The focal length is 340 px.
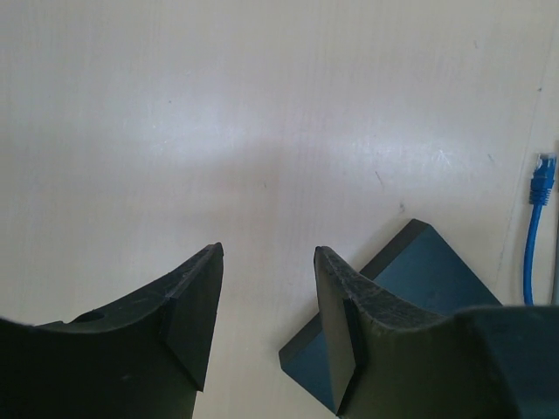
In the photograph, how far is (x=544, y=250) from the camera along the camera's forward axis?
298mm

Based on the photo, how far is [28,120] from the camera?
0.24 m

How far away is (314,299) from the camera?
0.28 meters

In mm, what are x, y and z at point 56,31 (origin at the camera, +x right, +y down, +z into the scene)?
(-153, -123, 229)

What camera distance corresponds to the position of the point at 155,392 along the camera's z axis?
0.243 ft

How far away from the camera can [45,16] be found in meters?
0.23

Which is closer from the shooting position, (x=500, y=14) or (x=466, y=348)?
(x=466, y=348)

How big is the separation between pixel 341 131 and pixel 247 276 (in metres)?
0.13

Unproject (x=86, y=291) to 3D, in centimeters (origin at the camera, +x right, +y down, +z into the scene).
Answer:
(-15.0, 5.9, 26.0)

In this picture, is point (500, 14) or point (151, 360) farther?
point (500, 14)

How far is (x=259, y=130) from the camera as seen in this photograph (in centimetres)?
25.5

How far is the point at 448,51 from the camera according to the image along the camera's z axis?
260 mm

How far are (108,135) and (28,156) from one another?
0.06 meters

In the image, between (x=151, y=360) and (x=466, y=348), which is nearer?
(x=466, y=348)

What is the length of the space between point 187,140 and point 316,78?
0.348 ft

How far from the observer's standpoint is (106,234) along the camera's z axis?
0.25 metres

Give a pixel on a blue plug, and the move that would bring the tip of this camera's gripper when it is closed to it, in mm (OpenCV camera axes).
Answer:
[543,175], offset (224, -49, 133)

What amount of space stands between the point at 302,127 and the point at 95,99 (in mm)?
149
